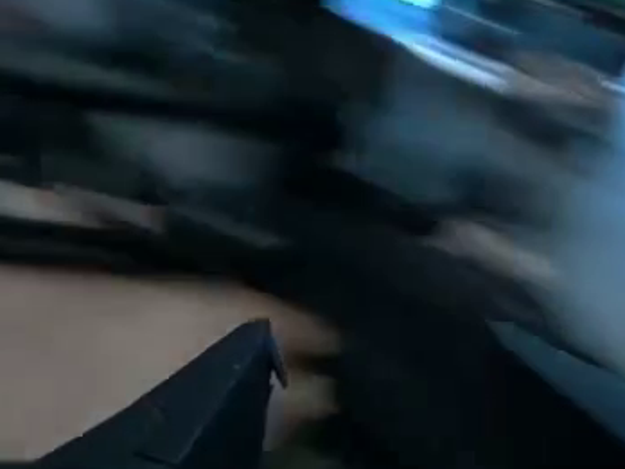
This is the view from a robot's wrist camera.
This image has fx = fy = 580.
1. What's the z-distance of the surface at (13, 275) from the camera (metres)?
0.648 m.
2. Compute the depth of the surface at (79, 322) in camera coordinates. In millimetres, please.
598 mm.
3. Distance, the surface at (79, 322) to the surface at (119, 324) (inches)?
1.5 in.
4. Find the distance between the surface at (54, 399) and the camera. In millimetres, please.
505 mm.
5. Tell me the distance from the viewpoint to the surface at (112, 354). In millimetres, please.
564 mm.
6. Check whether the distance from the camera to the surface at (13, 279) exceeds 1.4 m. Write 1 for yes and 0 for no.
0
